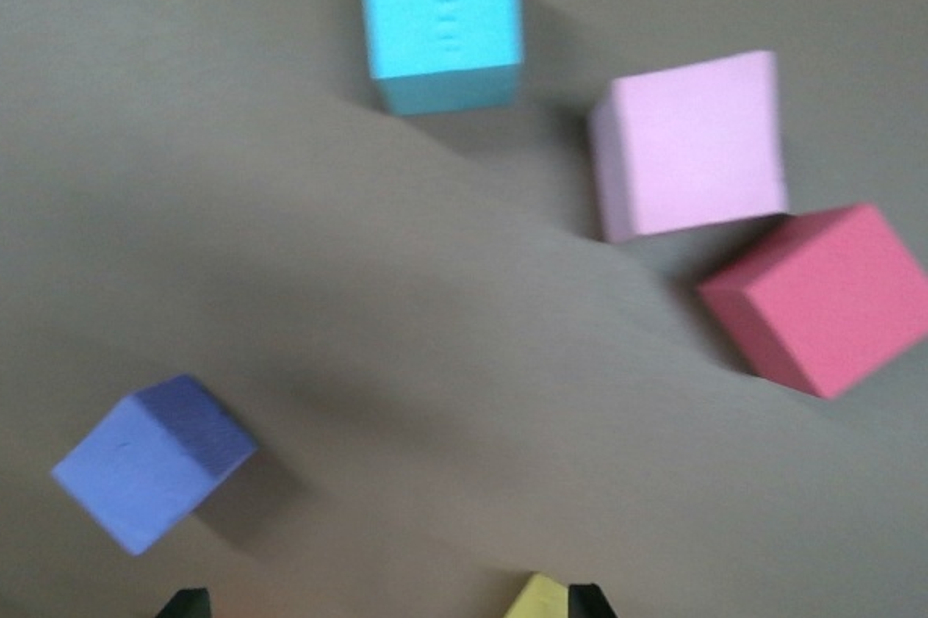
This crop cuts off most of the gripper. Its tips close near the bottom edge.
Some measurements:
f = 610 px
Question: Measure how far the light blue block at (446, 53) sits above or below the gripper's centerline in the wrist view.
a) 17.8 centimetres up
b) 17.8 centimetres down
Answer: a

Question: Measure how far the pink block at (686, 147) sits above or below the gripper's centerline in the wrist view.
a) 14.1 centimetres down
b) 14.1 centimetres up
Answer: b

Question: Is the light blue block at (446, 53) located at the right of the gripper, in this picture?
a) No
b) Yes
Answer: b

